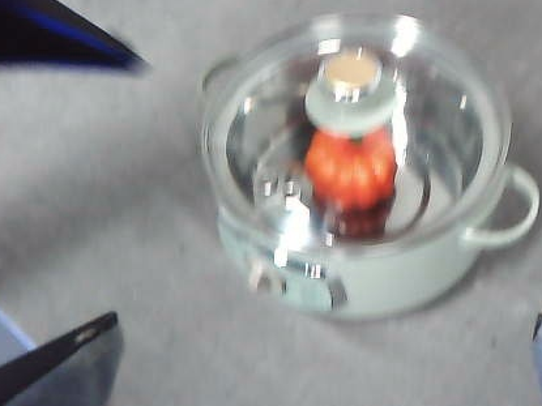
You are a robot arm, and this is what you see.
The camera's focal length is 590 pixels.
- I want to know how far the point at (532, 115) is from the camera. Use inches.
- 23.7 in
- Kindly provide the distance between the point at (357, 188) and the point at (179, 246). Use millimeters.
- 198 mm
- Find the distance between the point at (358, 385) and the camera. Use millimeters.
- 484 mm
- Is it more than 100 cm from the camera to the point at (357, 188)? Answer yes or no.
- No
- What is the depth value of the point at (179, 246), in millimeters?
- 587 mm
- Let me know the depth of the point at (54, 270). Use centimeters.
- 59.3 cm
